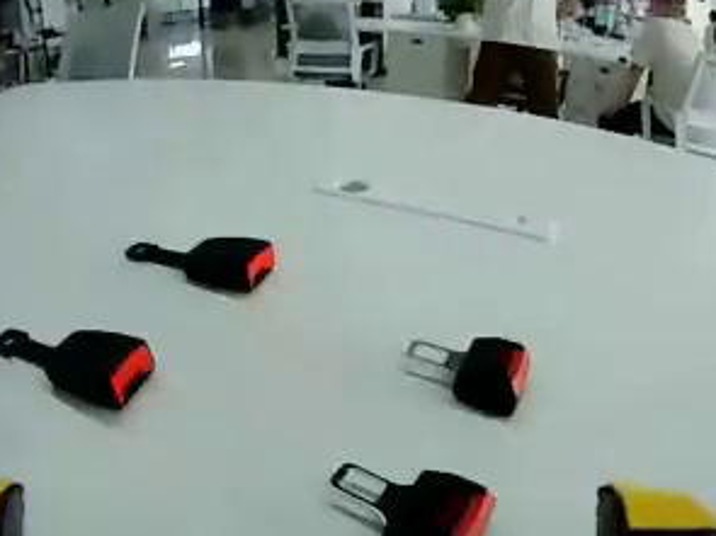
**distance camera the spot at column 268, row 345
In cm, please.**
Depth: 37.2 cm.

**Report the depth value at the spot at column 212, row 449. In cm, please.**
28.4 cm, roughly.

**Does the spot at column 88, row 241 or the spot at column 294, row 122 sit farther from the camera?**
The spot at column 294, row 122.

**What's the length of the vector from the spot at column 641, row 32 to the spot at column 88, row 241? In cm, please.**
That's roughly 286.6 cm.

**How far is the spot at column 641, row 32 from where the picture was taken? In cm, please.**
Estimated at 227.7 cm.

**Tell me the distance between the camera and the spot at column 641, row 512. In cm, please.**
The spot at column 641, row 512 sits about 8.7 cm away.

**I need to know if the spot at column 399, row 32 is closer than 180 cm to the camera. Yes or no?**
no

